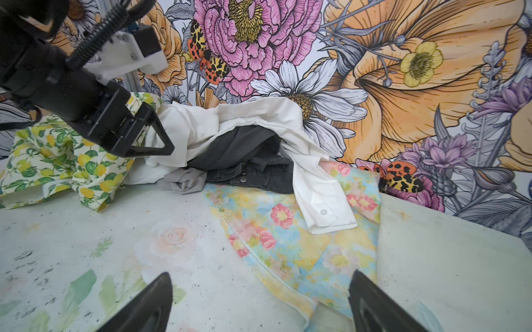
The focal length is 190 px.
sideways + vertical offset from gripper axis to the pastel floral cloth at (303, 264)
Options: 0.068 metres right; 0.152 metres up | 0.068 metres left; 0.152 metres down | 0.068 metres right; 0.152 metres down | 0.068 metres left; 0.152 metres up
0.068 metres right; 0.152 metres down

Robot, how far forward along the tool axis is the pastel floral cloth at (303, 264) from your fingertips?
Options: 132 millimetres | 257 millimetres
132 millimetres

